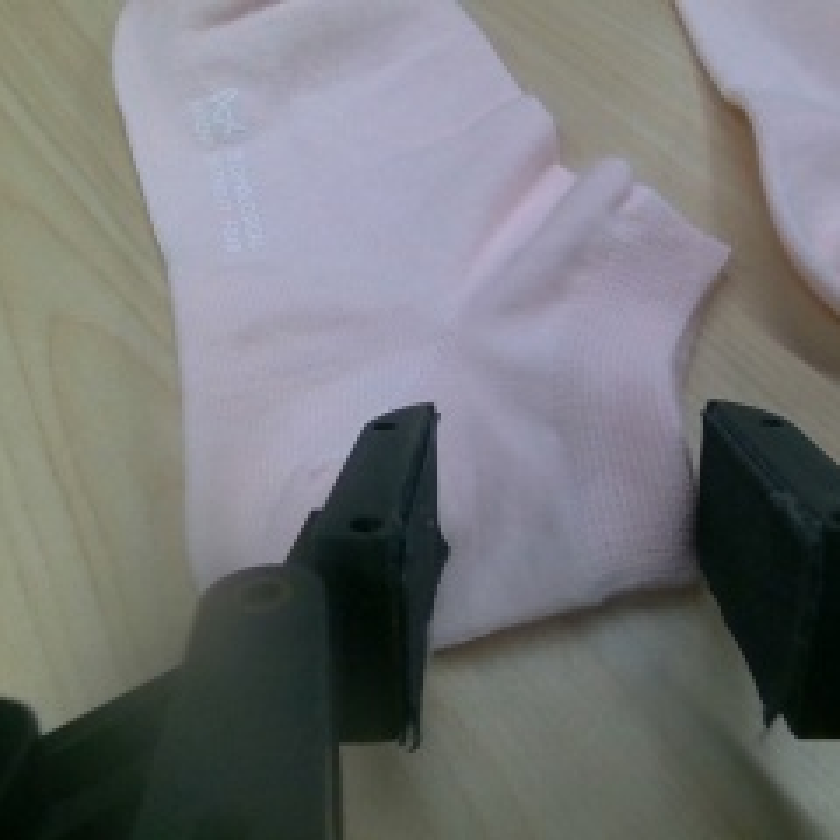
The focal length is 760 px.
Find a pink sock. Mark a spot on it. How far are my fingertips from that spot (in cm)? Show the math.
Where the fingertips would meet: at (562, 463), depth ≈ 11.2 cm
Pink sock: at (407, 271), depth ≈ 13.0 cm
Ahead = object depth − fingertip depth = 13.0 − 11.2 = 1.8 cm
Right of the fingertips ≈ -2.5 cm
Down from the fingertips ≈ -3.2 cm
Distance = √(ahead² + right² + down²) = √(1.8² + (-2.5)² + (-3.2)²) = 4.4 cm
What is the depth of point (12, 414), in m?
0.129
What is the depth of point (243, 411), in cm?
11.9
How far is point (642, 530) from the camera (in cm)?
9.5
